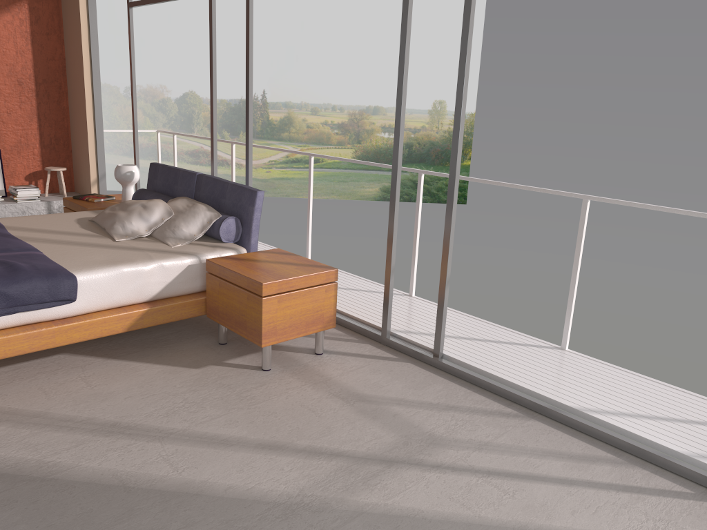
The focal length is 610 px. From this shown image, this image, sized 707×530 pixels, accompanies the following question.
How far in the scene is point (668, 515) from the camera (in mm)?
2502

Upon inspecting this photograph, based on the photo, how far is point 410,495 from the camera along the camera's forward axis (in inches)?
100

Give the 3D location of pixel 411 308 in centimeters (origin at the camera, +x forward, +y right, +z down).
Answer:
(463, 44, 33)

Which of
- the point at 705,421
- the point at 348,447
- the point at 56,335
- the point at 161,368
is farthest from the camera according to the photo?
the point at 161,368

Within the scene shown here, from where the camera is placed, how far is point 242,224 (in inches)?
170

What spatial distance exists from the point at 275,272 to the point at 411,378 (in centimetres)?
102

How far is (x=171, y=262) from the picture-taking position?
3.80m

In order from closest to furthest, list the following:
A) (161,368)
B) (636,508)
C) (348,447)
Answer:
(636,508) < (348,447) < (161,368)

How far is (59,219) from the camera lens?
4.76 m

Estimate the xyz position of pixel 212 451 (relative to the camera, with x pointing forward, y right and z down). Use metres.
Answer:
(2.79, -0.64, 0.85)

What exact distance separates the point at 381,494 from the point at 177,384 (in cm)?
142

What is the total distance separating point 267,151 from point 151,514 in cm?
2245

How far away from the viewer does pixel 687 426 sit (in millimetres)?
3067

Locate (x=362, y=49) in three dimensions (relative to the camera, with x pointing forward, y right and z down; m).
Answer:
(23.16, 0.35, -8.16)

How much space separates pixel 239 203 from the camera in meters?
4.35

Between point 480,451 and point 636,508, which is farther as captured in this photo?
point 480,451

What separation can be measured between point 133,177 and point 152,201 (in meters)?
1.19

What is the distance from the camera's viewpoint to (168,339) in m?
4.01

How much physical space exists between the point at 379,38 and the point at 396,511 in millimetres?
22756

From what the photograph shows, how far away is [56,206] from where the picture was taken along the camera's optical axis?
23.5ft

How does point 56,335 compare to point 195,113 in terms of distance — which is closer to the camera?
point 56,335

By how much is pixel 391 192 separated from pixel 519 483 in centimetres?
190

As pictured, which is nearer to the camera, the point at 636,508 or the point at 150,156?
the point at 636,508
